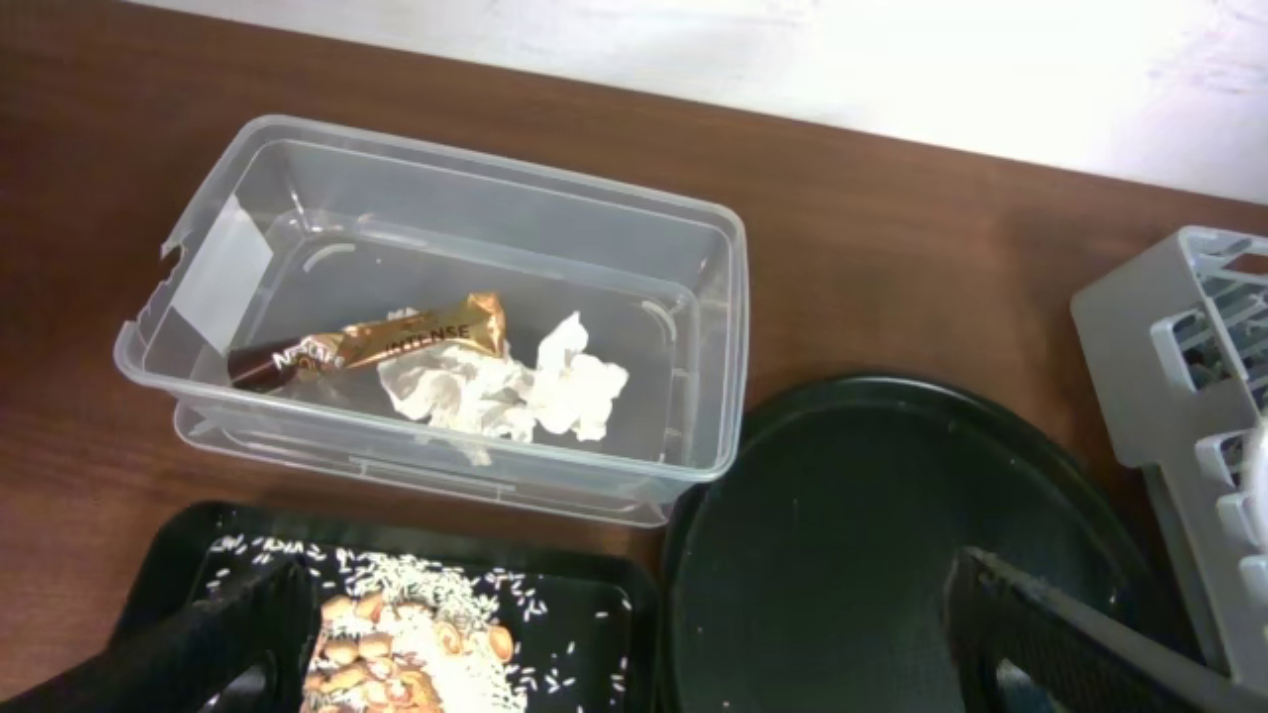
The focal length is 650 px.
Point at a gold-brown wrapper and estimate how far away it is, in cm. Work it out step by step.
Location: (468, 325)
Opposite edges: (229, 364), (503, 322)
Apparent span = sqrt((503 - 229)^2 + (364 - 322)^2) = 277 px
Real span ≈ 16.4 cm
Distance = focal length * real span / apparent span = 650 * 16.4 / 277 = 38.5 cm
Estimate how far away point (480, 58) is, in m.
0.591
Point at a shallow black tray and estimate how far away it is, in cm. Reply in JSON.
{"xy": [587, 585], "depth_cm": 39.4}
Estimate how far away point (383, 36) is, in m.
0.576
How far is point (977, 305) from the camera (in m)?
0.558
